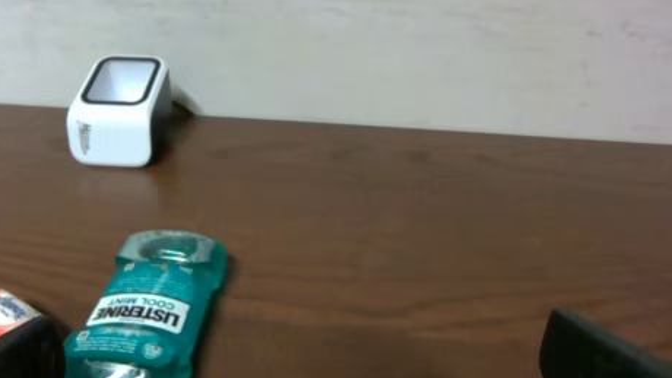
nearer the camera, the spot at (x=66, y=304) or the spot at (x=614, y=0): The spot at (x=66, y=304)
camera range to the spot at (x=113, y=210): 414 mm
the spot at (x=24, y=355) ↔ the spot at (x=66, y=304) distance: 277 mm
nearer the camera, the spot at (x=490, y=75) or the spot at (x=218, y=279): The spot at (x=218, y=279)
the spot at (x=576, y=245) vs the spot at (x=24, y=355) nearer camera: The spot at (x=24, y=355)
measured distance the spot at (x=218, y=279) to the spot at (x=614, y=0): 511 mm
